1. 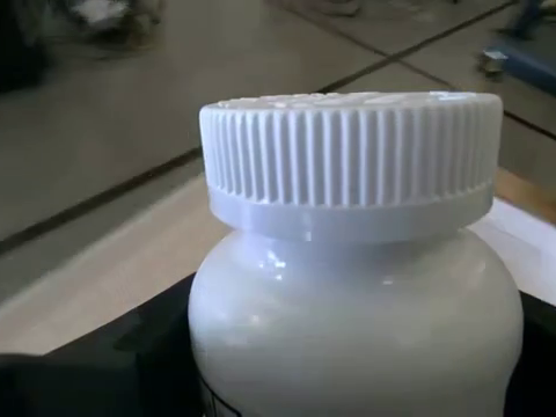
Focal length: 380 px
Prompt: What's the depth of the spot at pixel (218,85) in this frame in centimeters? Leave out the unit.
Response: 270

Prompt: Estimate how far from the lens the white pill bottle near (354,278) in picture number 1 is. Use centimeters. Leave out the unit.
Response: 6

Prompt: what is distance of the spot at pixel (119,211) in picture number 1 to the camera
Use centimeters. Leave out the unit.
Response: 186

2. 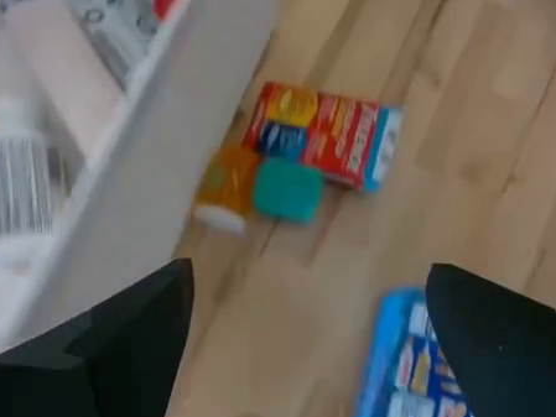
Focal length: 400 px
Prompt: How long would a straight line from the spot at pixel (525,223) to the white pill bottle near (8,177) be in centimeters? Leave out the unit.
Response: 44

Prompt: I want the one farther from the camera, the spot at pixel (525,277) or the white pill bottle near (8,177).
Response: spot at pixel (525,277)

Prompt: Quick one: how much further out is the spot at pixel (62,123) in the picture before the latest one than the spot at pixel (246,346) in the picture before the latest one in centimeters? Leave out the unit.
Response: 223

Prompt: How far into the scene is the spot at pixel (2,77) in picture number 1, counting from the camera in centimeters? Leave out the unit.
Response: 232

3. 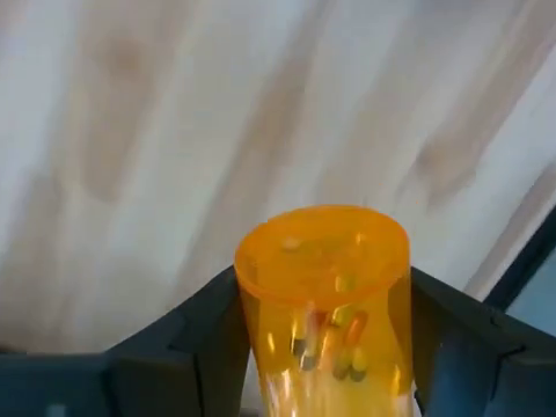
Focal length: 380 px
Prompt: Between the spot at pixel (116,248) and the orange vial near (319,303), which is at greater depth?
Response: spot at pixel (116,248)

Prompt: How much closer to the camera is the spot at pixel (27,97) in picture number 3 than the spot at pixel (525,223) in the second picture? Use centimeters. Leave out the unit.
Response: 20

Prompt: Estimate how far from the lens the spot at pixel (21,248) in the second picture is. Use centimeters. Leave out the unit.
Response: 28

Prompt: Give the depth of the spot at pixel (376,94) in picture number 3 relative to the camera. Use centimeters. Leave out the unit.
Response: 20

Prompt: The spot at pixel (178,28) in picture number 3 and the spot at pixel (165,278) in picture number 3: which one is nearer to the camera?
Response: spot at pixel (178,28) in picture number 3

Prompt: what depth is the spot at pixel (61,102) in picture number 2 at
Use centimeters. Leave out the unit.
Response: 33

